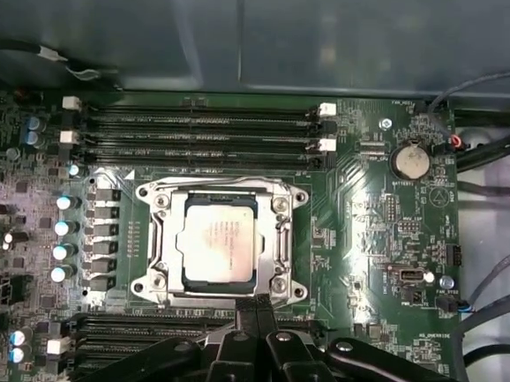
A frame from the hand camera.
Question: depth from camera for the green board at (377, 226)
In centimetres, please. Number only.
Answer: 20.9

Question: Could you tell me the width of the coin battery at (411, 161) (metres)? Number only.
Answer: 0.023

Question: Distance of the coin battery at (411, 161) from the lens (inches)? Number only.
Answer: 8.1

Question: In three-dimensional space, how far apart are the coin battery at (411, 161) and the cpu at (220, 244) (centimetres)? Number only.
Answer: 12.3

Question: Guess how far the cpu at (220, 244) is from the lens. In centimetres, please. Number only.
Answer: 20.0

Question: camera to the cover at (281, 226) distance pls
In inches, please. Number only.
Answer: 8.0

